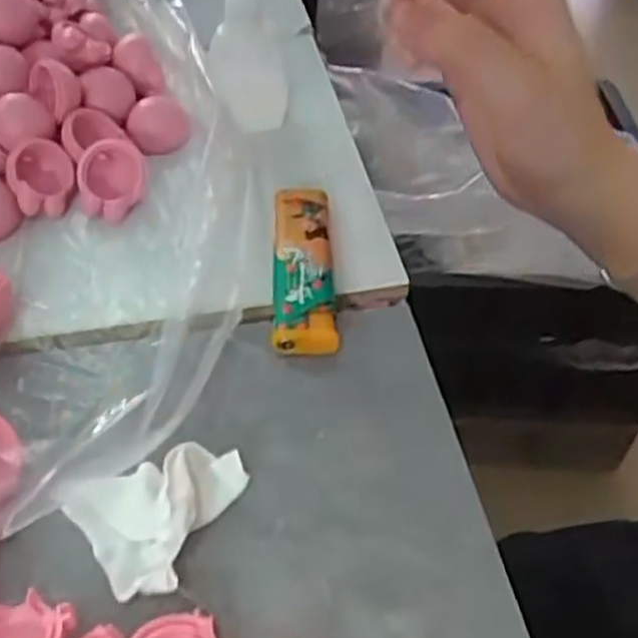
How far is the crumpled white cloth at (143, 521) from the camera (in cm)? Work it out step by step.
Endpoints: (88, 542), (248, 476)
Real span ≈ 5.2 cm
Span in the image = √((248 − 88)² + (542 − 476)²) = 173 px
Focal length ≈ 780 px
Depth = focal length × real span / span in the image = 780 × 5.2 / 173 = 23.4 cm
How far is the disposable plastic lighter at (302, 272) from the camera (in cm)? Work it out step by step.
Endpoints: (306, 188), (305, 356)
Real span ≈ 6.5 cm
Span in the image = √((306 − 305)² + (356 − 188)²) = 168 px
Depth = focal length × real span / span in the image = 780 × 6.5 / 168 = 30.2 cm
